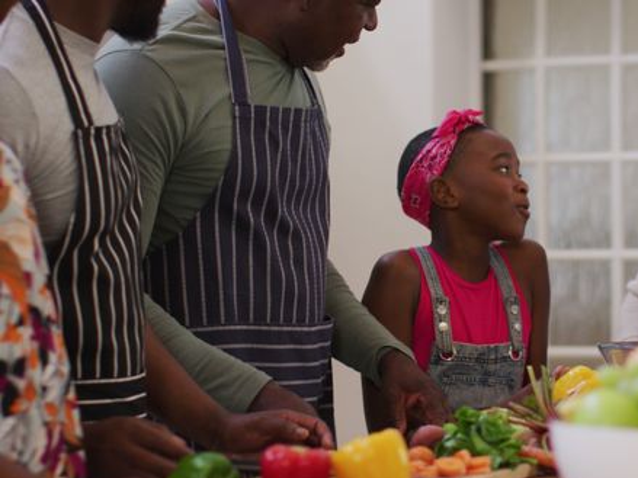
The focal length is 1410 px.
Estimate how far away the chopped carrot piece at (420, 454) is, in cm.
176.9
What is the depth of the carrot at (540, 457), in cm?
184.6
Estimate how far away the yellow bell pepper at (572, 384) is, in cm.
215.5
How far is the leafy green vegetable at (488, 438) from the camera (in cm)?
185.0
